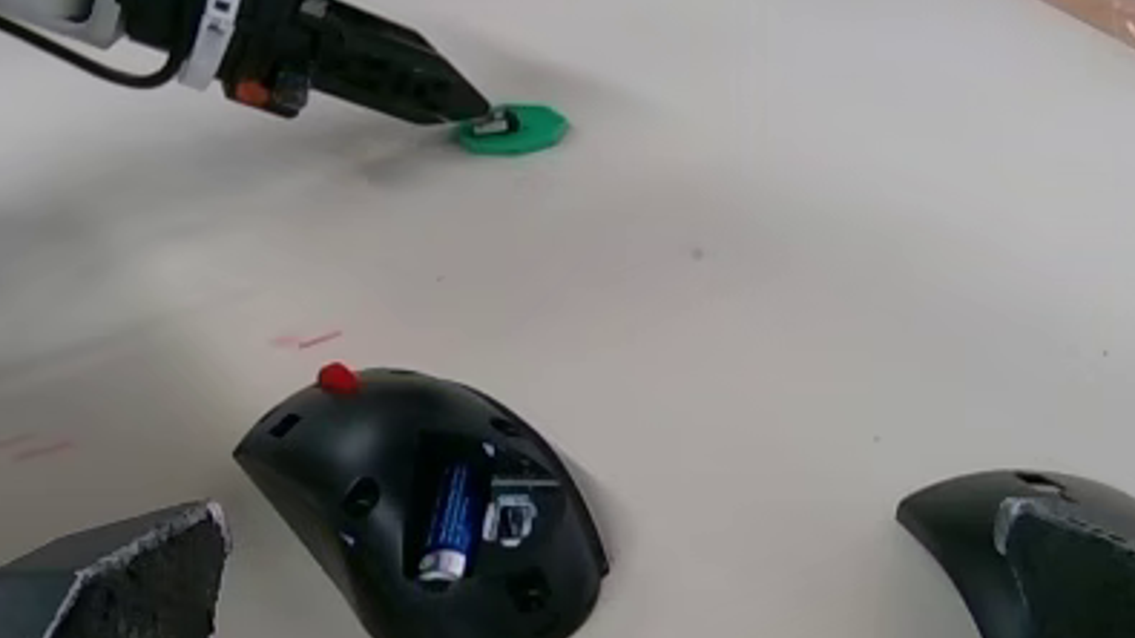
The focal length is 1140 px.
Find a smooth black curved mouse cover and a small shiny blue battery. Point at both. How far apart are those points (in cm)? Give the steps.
Smooth black curved mouse cover: at (349, 458), depth ≈ 26.7 cm
Small shiny blue battery: at (458, 510), depth ≈ 25.6 cm
Difference in the image plane ≈ 2.9 cm
Depth difference = 26.7 - 25.6 = 1.1 cm
Distance = √(difference in the image plane² + depth difference²) = √(2.9² + 1.1²) = 3.1 cm
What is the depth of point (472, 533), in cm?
25.2
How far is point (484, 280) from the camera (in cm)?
38.5
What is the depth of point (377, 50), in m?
0.438
